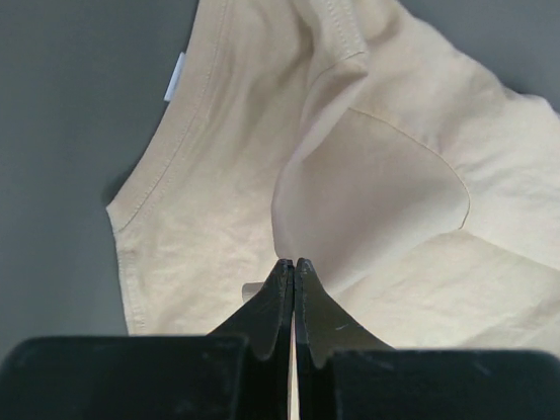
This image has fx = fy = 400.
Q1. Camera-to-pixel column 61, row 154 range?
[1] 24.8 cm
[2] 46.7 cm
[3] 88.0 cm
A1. [1]

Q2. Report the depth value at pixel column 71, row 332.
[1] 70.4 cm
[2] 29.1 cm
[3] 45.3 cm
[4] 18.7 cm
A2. [2]

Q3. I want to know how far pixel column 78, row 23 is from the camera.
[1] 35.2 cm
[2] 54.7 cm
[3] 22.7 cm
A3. [3]

